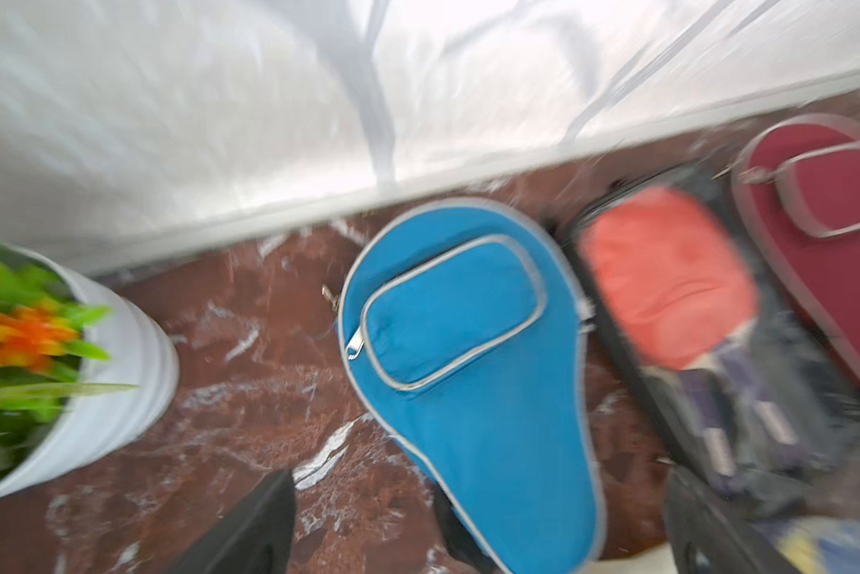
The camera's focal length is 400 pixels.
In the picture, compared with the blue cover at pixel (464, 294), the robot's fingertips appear lower.
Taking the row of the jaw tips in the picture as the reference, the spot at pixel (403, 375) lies above it.
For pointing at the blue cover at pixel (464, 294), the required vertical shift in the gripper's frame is down.
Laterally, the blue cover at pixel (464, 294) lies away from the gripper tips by 0.013 metres to the left.
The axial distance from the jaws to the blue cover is 0.224 metres.
